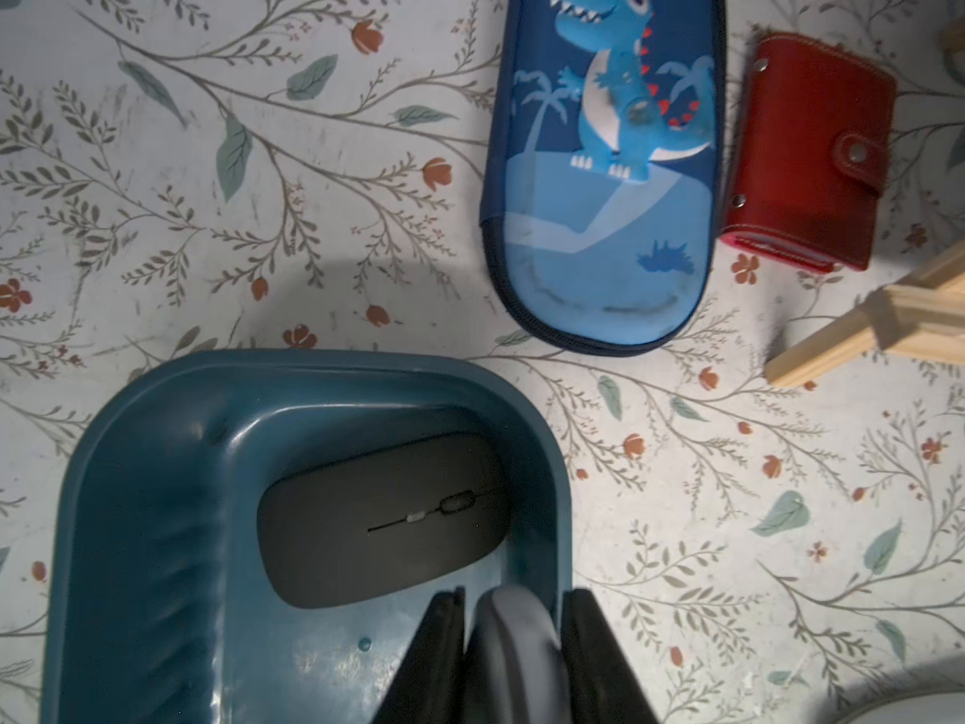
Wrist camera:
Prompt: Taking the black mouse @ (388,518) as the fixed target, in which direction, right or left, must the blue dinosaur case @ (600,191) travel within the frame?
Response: left

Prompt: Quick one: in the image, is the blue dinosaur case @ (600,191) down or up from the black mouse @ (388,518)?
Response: up

